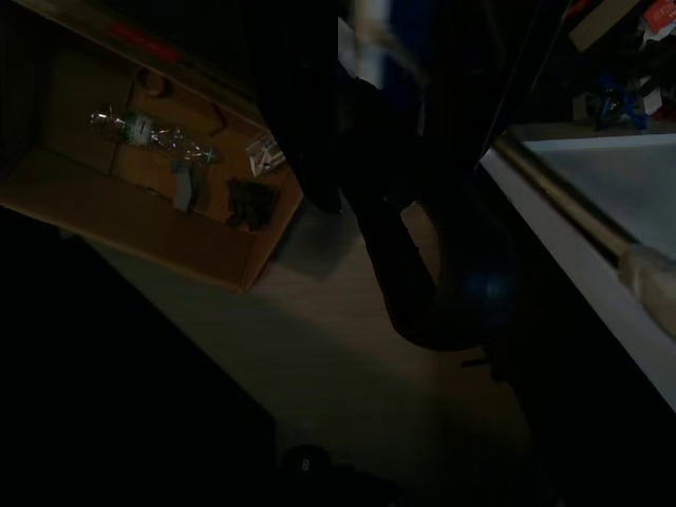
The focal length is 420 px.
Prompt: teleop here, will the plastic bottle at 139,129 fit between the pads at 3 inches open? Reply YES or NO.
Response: YES

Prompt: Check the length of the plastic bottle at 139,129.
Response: 7.9 inches

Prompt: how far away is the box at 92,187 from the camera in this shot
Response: 26.5 inches

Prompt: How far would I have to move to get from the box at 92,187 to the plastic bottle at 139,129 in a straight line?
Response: 4.9 inches

